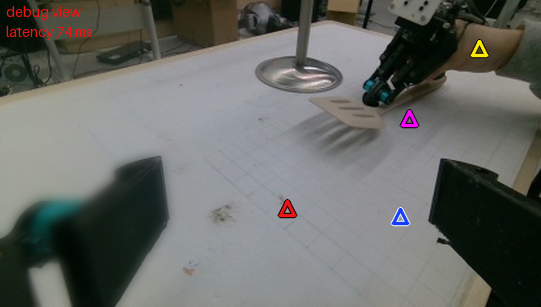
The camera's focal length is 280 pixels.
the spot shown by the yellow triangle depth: 36.0 cm
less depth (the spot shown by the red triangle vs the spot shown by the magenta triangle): the spot shown by the red triangle
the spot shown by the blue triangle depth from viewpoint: 24.6 cm
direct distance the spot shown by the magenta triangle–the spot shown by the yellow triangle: 12.3 cm
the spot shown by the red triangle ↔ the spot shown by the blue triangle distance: 10.1 cm
